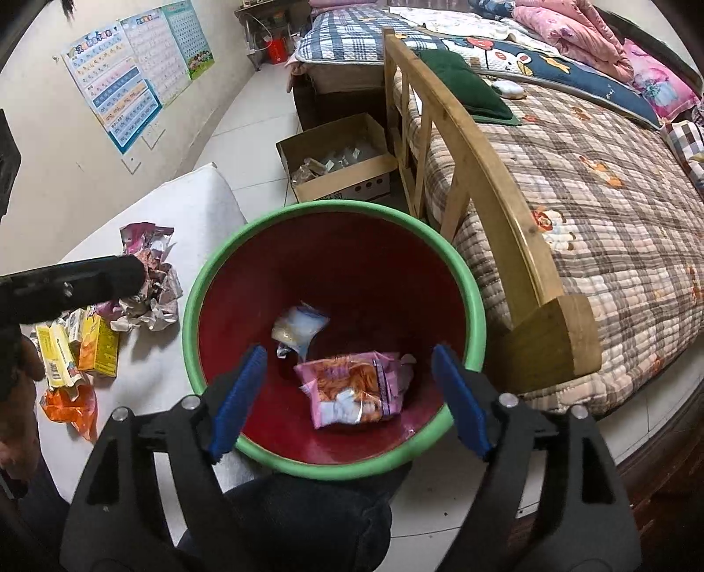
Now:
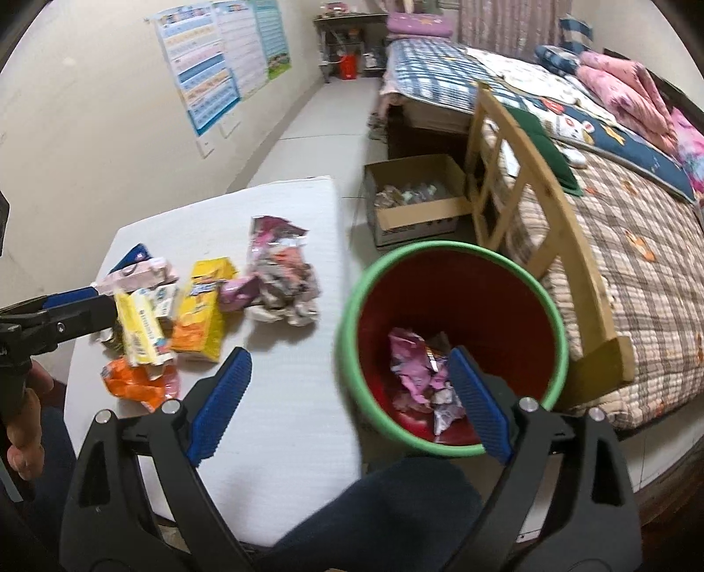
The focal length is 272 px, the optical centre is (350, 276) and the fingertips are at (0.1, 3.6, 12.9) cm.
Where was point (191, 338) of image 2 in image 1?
[88, 357]
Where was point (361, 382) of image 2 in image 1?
[199, 382]
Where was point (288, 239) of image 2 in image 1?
[158, 241]
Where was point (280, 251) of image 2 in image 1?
[144, 256]
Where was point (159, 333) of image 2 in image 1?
[70, 357]
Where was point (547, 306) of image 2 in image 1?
[450, 264]
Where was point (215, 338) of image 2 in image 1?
[107, 354]
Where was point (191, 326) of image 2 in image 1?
[88, 345]
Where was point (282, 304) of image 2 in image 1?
[144, 310]
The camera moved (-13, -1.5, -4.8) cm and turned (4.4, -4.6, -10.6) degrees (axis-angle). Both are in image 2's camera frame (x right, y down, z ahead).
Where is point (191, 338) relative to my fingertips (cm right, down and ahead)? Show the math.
Match in image 1: (88, 357)
Lens distortion: too large to triangulate
Depth ≈ 26.5 cm
Right of the camera ≈ -18.1 cm
Down from the camera ≈ 7.0 cm
Offset = (right, down, depth) − fingertips = (-18.1, 7.0, 26.5) − (0.1, 3.6, 12.9) = (-18.2, 3.4, 13.6) cm
If I closed now, would that point be between the fingertips? no
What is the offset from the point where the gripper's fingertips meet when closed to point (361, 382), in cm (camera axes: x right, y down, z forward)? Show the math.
Match in image 1: (199, 382)
Lens distortion: too large to triangulate
Depth ≈ 23.0 cm
Right of the camera ≈ 1.0 cm
Down from the camera ≈ 9.5 cm
Offset = (right, down, depth) − fingertips = (1.0, 9.5, 23.0) − (0.1, 3.6, 12.9) = (0.9, 5.9, 10.1) cm
If I closed now, would that point be between the fingertips? no
